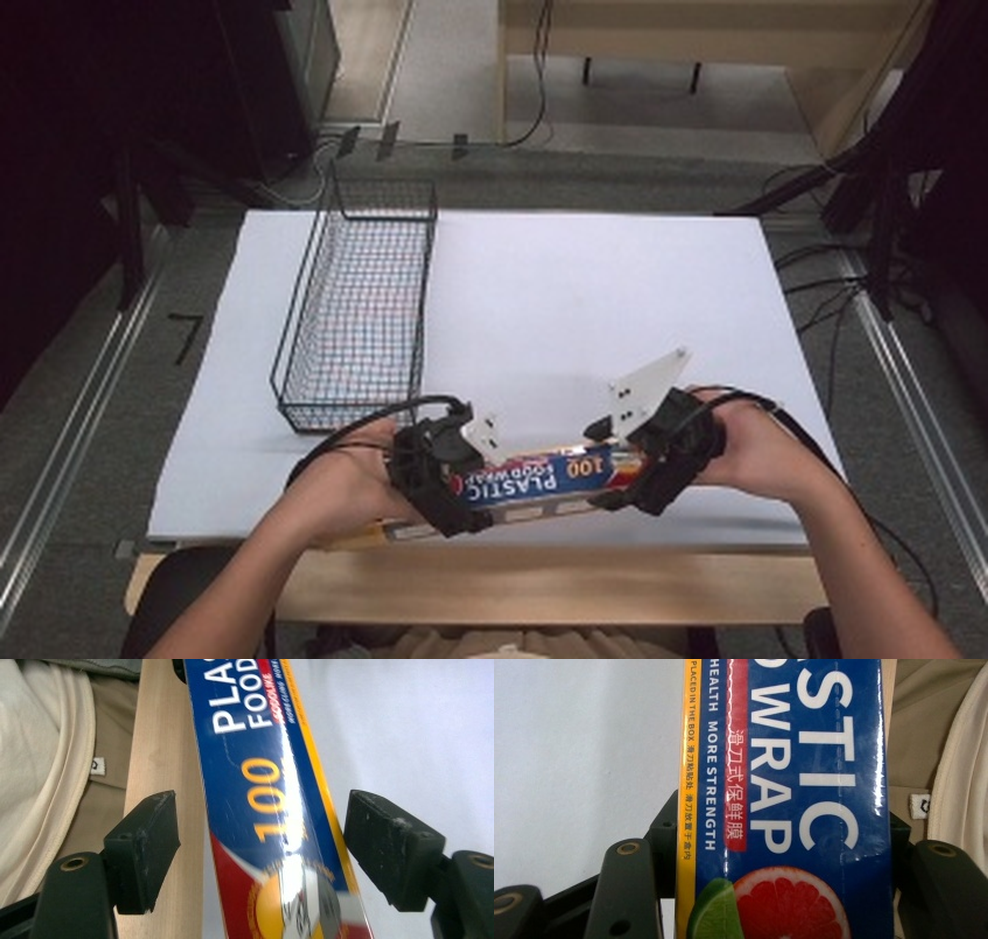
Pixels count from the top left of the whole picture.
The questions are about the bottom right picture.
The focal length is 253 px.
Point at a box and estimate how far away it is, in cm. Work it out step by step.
Location: (785, 803)
Edges: (679, 799), (885, 799)
Size in pixels = 885 - 679 = 206 px
Real size: about 5.6 cm
Distance = focal length * real size / size in pixels = 253 * 5.6 / 206 = 6.9 cm
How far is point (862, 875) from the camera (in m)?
0.066
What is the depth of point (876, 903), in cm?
6.5
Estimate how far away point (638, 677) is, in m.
0.166
